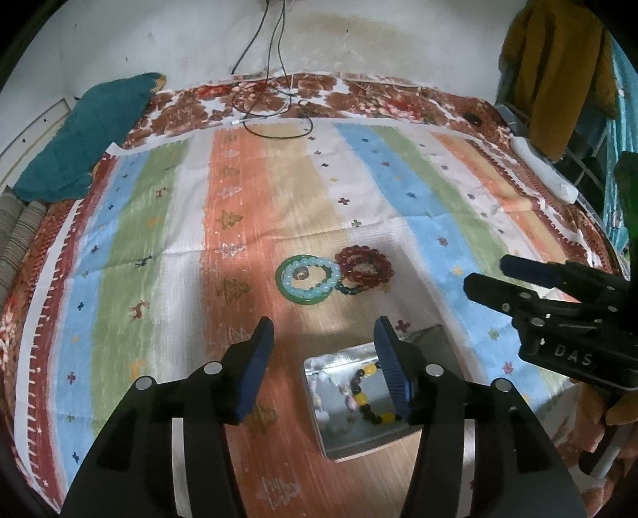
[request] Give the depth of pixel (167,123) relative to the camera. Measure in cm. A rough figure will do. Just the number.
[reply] 55
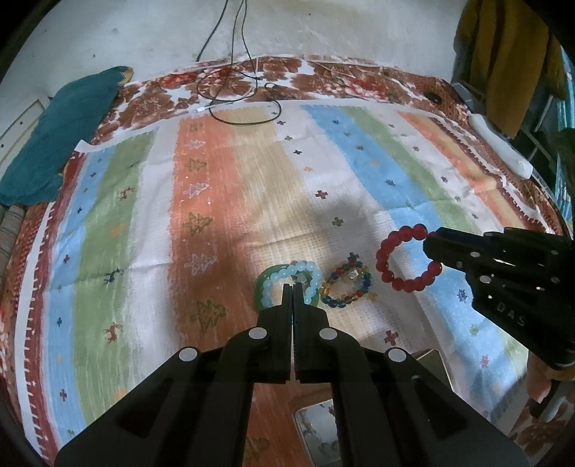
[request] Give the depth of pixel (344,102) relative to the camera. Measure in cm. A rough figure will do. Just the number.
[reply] 57
